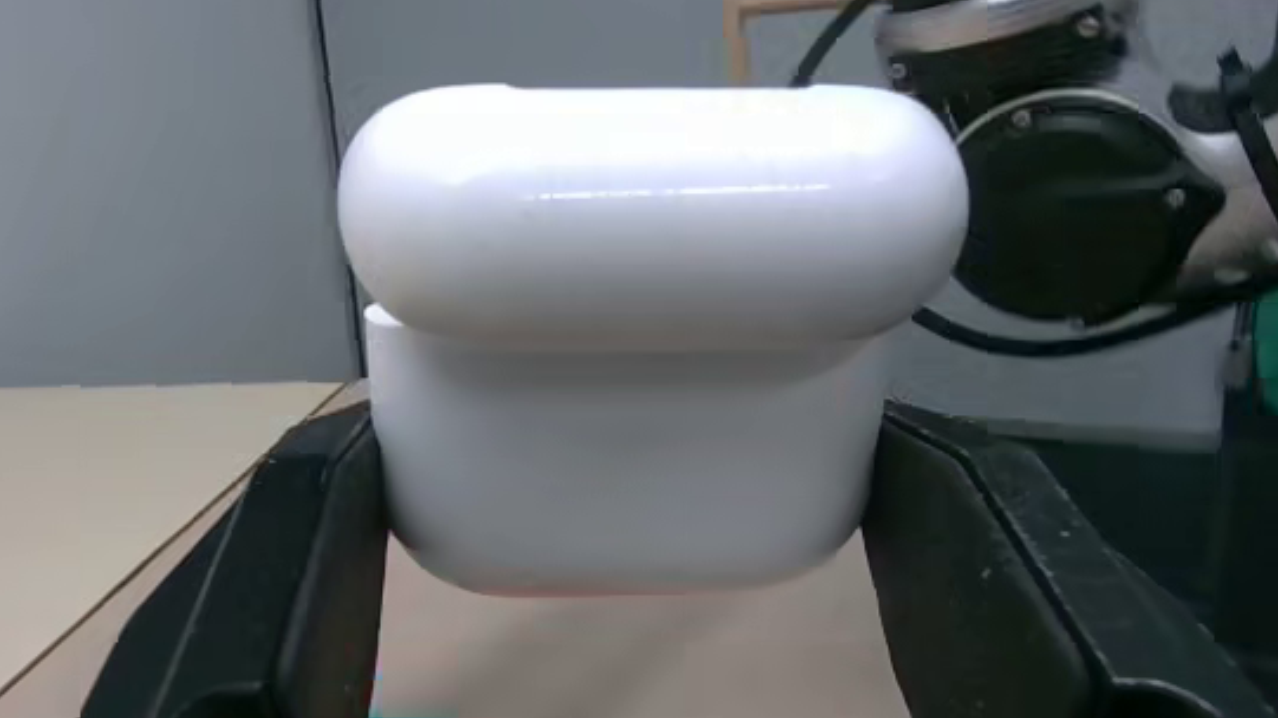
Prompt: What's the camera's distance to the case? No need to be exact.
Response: approximately 7 cm

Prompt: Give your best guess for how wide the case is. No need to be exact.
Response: approximately 5 cm

